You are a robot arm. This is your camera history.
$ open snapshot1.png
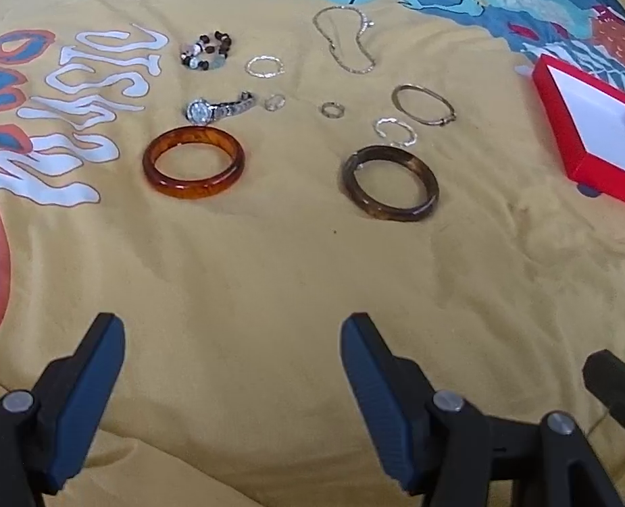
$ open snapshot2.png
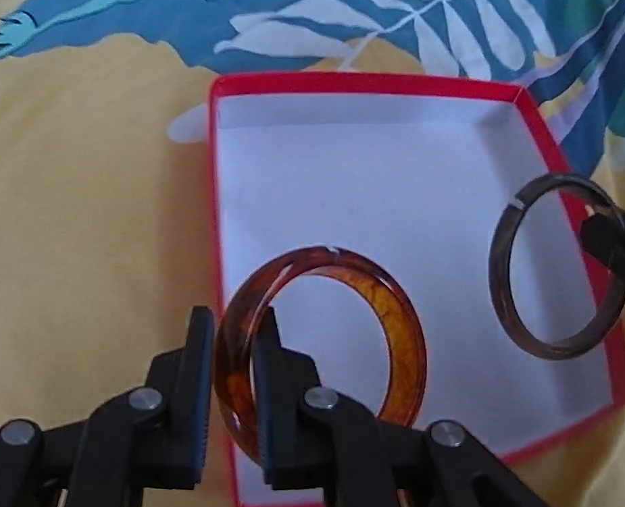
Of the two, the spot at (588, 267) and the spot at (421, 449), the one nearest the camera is the spot at (421, 449).
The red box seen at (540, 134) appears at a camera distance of 23.0 cm.
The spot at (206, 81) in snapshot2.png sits 24.0 cm from the camera.
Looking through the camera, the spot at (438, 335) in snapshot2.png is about 20.2 cm away.
